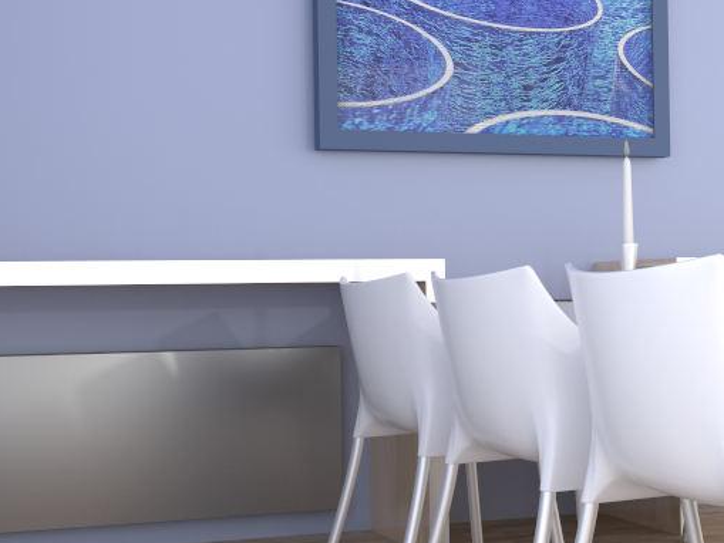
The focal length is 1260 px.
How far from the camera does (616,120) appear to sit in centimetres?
426

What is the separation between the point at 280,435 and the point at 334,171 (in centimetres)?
84

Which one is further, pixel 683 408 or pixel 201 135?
pixel 201 135

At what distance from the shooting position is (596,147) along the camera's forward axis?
4222mm

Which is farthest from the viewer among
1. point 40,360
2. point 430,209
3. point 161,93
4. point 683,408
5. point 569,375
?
point 430,209

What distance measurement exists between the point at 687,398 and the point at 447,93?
2246 mm

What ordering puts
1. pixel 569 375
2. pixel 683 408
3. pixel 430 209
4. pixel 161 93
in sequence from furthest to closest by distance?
1. pixel 430 209
2. pixel 161 93
3. pixel 569 375
4. pixel 683 408

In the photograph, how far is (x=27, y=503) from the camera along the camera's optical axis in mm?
3522

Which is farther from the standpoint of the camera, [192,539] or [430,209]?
[430,209]

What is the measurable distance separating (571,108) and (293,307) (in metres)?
1.14

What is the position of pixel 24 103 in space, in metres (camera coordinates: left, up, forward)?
(0.98, 0.49, 3.63)

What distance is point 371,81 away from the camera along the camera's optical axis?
394 cm

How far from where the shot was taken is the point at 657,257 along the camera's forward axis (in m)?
4.38

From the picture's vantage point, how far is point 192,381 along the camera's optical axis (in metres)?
3.70

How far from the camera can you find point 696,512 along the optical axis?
2518 millimetres

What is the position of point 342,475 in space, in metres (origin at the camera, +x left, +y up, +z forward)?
(0.06, -0.63, 3.87)

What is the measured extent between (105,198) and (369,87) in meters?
0.89

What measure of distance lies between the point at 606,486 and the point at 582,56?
2272mm

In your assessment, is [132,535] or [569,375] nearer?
[569,375]

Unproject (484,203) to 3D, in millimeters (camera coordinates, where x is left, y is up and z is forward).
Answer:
(-397, 220, 4151)

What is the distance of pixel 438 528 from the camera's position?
2.78m

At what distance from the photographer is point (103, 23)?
3714mm

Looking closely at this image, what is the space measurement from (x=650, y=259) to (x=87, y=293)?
1738mm
